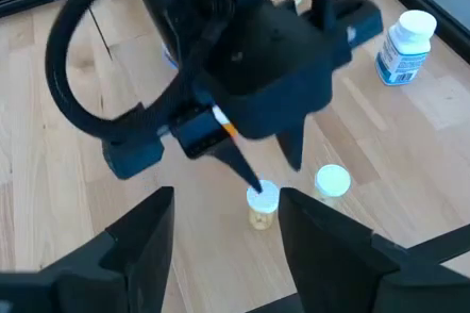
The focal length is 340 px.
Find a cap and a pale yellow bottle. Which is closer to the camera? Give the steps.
Cap: pixel (416, 21), depth ≈ 39.1 cm
Pale yellow bottle: pixel (263, 202), depth ≈ 27.9 cm
Depths: 27.9 < 39.1
Answer: pale yellow bottle
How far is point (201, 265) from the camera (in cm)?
32.0
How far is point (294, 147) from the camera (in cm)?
24.3
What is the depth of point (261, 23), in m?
0.157
